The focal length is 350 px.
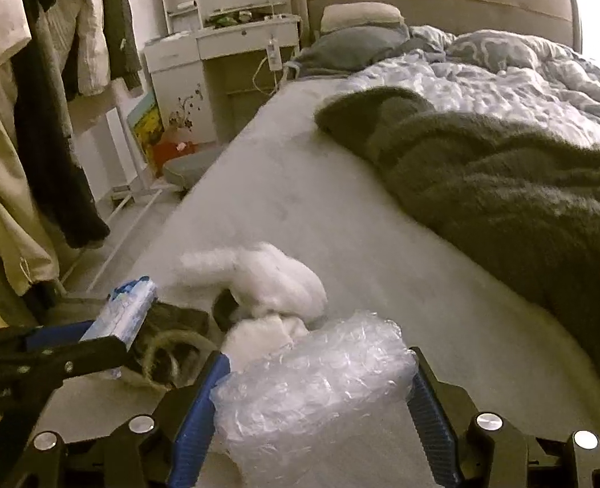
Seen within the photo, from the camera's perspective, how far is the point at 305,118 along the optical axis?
67.9cm

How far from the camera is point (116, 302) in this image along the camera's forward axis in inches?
7.97

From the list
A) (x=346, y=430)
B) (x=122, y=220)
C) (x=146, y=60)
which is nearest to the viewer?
(x=346, y=430)

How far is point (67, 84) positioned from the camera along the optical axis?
2.977 feet

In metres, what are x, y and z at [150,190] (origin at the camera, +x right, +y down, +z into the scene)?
(-0.666, -0.241, 1.456)

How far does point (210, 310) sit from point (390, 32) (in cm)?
124.5

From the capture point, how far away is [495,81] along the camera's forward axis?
0.818 meters

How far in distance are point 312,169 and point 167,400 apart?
42.0 cm

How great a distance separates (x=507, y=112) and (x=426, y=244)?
1.645ft

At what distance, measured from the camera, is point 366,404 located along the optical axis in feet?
0.299

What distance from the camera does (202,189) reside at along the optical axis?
488 mm

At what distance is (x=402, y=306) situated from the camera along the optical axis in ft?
0.832

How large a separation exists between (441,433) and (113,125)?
5.187 ft

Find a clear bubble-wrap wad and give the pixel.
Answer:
(316, 392)

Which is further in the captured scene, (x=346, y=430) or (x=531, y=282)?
(x=531, y=282)

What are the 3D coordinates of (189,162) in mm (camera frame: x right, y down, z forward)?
(-481, -355, 1439)

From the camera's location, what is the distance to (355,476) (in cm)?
15.6

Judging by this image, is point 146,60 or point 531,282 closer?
point 531,282
